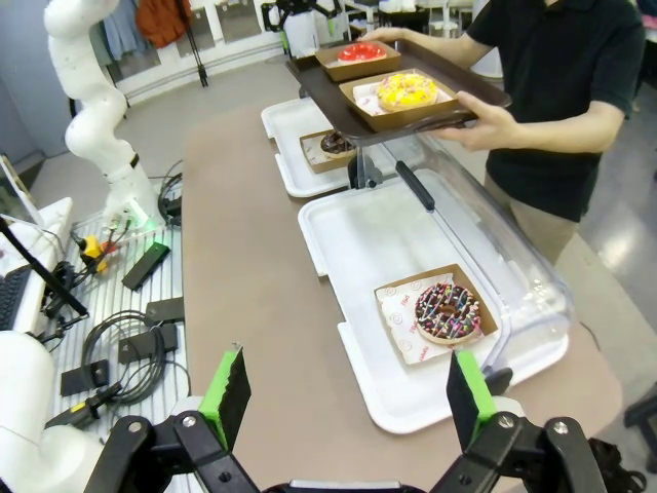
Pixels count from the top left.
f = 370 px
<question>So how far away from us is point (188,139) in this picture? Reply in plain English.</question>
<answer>Seen from the camera, point (188,139) lies at a depth of 104.7 centimetres.</answer>
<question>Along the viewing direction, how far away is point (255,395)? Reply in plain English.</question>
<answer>The camera sees point (255,395) at a depth of 49.4 centimetres.</answer>
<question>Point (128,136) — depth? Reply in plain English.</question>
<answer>Point (128,136) has a depth from the camera of 314.5 centimetres.</answer>
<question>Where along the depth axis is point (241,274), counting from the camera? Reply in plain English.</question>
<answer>Seen from the camera, point (241,274) lies at a depth of 65.0 centimetres.</answer>
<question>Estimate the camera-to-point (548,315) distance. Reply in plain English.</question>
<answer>Looking through the camera, point (548,315) is about 34.0 centimetres away.</answer>
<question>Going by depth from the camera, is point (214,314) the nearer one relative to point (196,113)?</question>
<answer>yes</answer>
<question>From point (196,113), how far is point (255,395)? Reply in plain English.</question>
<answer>The segment joining point (196,113) and point (255,395) has a length of 322.6 centimetres.</answer>
